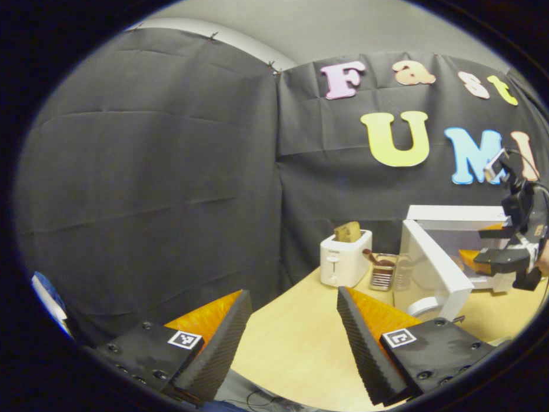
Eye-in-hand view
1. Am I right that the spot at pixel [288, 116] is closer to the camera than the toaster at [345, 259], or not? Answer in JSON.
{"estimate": false}
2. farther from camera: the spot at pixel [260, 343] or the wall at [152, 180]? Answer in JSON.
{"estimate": "wall at [152, 180]"}
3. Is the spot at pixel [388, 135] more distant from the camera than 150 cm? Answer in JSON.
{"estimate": false}
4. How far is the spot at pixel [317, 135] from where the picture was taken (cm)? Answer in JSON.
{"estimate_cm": 95.8}
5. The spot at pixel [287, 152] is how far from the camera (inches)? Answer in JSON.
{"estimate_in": 41.3}
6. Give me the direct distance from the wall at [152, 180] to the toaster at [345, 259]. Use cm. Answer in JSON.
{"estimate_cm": 69.8}
